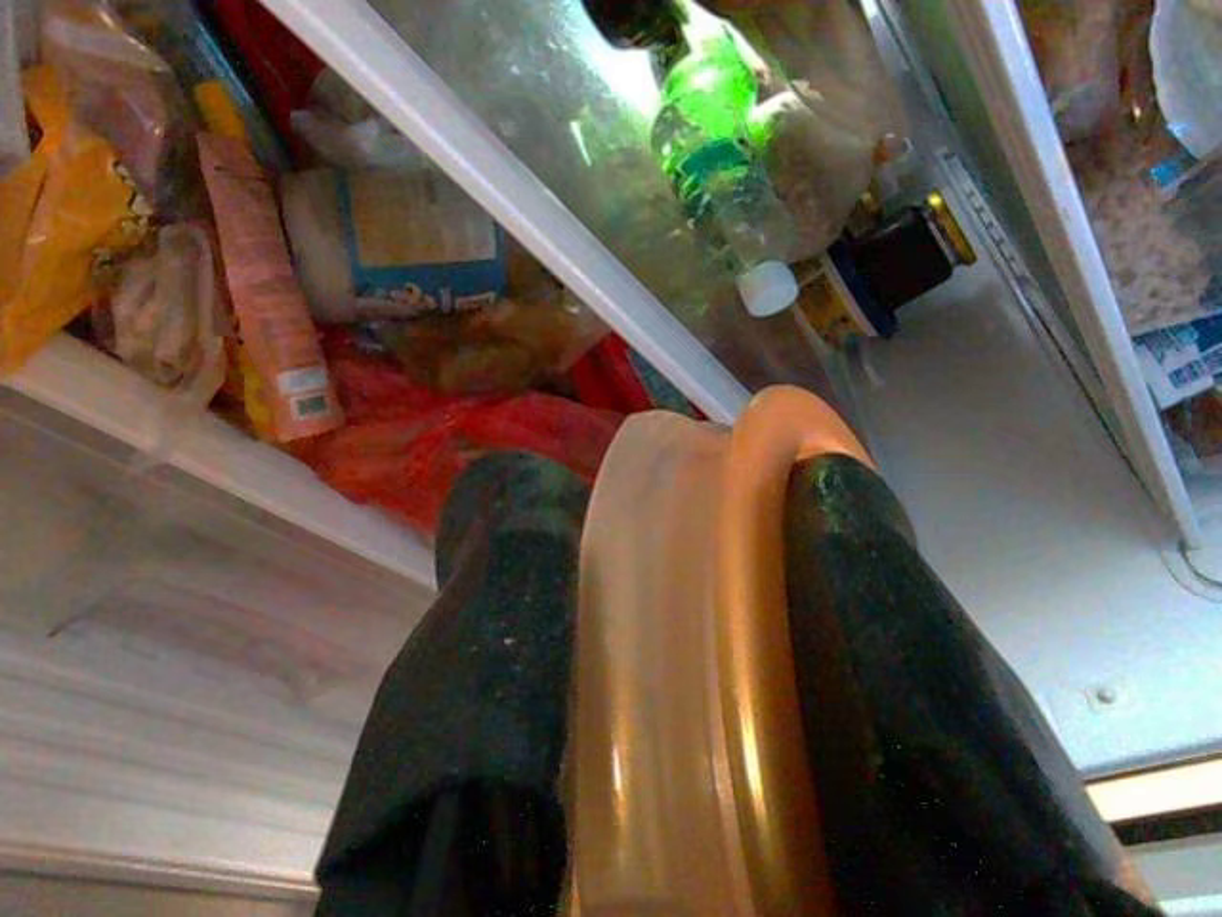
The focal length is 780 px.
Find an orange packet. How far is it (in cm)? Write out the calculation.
Position in the image: (277, 333)
Endpoints: (216, 135), (309, 434)
Apparent size = sqrt((309 - 216)**2 + (434 - 135)**2) = 313 px
True size ~ 14.4 cm
Depth = focal length * true size / apparent size = 780 * 14.4 / 313 = 35.9 cm
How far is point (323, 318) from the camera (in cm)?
40.5
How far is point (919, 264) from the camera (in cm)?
62.7
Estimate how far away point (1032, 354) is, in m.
0.582
